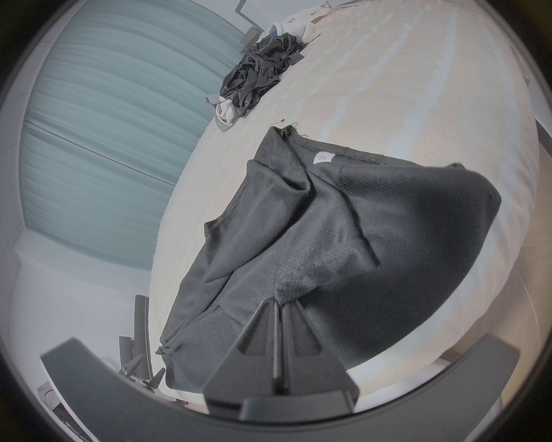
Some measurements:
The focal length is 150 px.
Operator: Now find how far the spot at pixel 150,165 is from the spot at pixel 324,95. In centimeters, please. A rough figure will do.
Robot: 178 cm.
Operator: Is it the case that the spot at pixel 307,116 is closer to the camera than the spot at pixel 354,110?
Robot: No.
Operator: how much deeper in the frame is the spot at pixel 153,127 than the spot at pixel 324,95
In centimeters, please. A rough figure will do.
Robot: 86 cm.
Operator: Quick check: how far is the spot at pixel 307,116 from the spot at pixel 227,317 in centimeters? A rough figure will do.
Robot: 24 cm.
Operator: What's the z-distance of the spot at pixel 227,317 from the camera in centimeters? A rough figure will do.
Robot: 13 cm.
